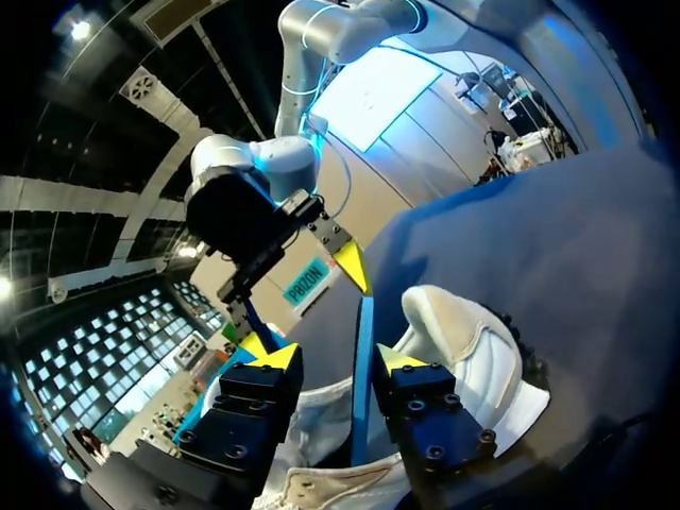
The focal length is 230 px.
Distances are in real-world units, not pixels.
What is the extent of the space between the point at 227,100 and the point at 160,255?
5.81 metres

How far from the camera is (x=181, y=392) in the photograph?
463.6cm

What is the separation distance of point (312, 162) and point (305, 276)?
1.46 metres

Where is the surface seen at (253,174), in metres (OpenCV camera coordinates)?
(-0.100, -0.102, 0.240)

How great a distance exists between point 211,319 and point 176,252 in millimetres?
2809

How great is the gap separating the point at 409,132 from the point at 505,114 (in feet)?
3.75

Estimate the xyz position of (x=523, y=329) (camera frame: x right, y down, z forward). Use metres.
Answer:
(0.159, 0.060, 0.137)

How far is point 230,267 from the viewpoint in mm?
2373

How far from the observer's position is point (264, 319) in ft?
8.16

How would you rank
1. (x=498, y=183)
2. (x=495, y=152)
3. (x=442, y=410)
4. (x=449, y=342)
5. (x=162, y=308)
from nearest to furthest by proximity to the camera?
(x=442, y=410) → (x=449, y=342) → (x=498, y=183) → (x=495, y=152) → (x=162, y=308)

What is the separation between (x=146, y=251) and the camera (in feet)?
18.28

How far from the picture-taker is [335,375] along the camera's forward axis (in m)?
0.36

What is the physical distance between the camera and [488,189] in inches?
14.71

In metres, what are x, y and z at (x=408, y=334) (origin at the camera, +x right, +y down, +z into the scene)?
(0.046, 0.048, 0.136)

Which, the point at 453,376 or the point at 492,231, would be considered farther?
the point at 492,231

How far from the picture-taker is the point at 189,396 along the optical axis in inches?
185.95

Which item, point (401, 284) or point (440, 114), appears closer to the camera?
point (401, 284)

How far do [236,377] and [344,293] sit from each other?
64.4 centimetres

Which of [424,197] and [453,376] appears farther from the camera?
[424,197]

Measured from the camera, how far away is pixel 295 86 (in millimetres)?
416

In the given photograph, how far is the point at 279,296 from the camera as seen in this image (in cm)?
243.7

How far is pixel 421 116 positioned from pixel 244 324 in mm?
2651

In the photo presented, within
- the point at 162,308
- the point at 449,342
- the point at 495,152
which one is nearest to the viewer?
the point at 449,342
